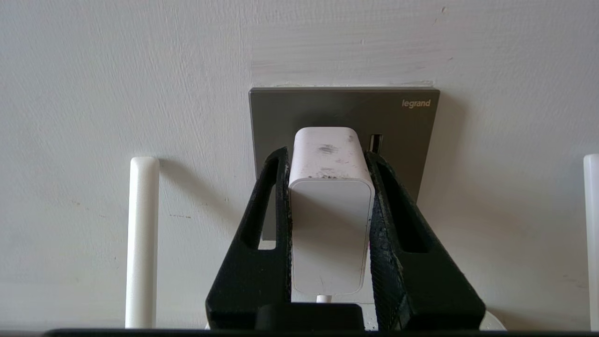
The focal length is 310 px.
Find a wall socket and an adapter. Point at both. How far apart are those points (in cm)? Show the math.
Wall socket: at (402, 122), depth: about 13.8 cm
Adapter: at (327, 206), depth: about 10.5 cm
Difference across the image: about 5.1 cm
Depth difference = 13.8 - 10.5 = 3.3 cm
Distance = sqrt(difference across the image^2 + depth difference^2) = sqrt(5.1^2 + 3.3^2) = 6.1 cm
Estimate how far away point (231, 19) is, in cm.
13.0
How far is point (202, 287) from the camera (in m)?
0.198
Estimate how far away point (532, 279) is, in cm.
18.6
